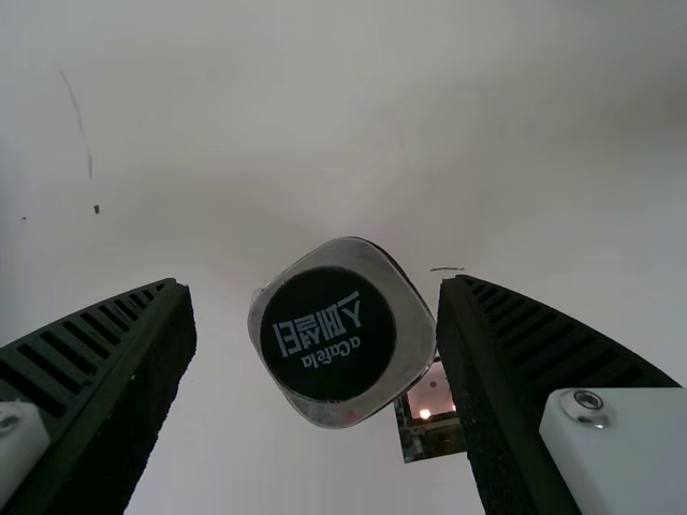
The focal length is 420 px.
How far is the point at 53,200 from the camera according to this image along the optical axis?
0.314m

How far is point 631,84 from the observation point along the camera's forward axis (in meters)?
0.287

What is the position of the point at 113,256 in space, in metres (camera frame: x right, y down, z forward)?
(-0.168, 0.004, 0.304)

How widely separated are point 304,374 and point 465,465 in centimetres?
19.7

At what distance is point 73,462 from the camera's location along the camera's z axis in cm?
6.3

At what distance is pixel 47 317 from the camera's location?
30.2cm

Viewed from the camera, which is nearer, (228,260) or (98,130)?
(228,260)

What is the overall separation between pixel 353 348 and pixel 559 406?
0.194 feet

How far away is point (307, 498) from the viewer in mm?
268

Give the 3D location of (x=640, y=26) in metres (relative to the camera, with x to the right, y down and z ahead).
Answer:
(0.209, -0.159, 0.293)

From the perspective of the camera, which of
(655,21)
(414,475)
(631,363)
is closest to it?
(631,363)

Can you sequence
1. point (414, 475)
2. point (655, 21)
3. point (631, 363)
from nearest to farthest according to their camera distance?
point (631, 363)
point (414, 475)
point (655, 21)

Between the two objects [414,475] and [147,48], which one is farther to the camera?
[147,48]

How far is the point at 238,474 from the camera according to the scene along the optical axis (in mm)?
274

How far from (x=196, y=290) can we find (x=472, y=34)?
271 millimetres

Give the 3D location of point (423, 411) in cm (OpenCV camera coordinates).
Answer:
(5.2, 10.3, 26.9)

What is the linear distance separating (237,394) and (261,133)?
0.606ft

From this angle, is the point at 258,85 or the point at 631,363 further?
the point at 258,85

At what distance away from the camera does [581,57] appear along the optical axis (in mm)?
293

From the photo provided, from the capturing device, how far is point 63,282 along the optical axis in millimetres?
304

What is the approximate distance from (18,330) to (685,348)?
454 millimetres

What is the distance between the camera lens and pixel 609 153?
282 millimetres

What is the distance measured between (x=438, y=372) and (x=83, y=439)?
23.5 centimetres
